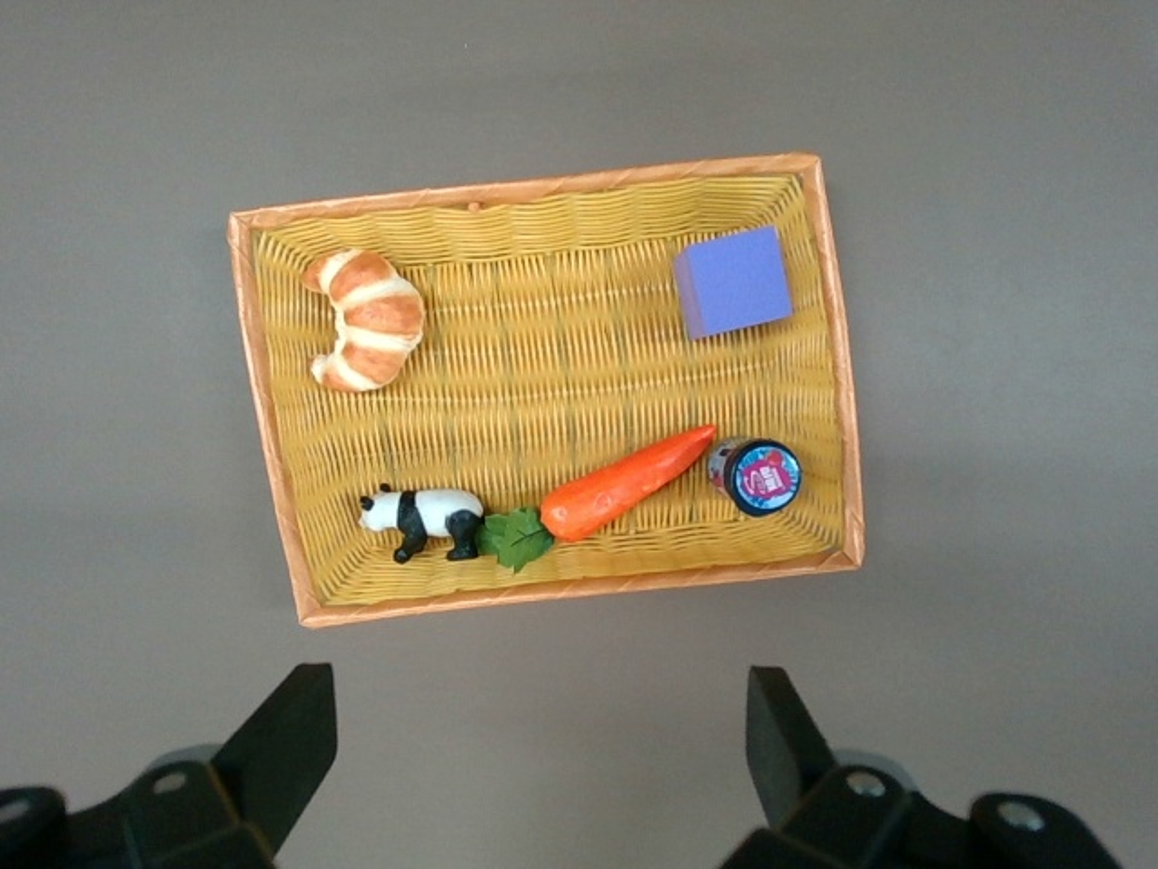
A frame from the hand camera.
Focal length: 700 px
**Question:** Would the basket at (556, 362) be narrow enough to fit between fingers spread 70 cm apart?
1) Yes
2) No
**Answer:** 1)

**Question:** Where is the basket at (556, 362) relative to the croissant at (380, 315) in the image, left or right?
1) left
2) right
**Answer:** 2)

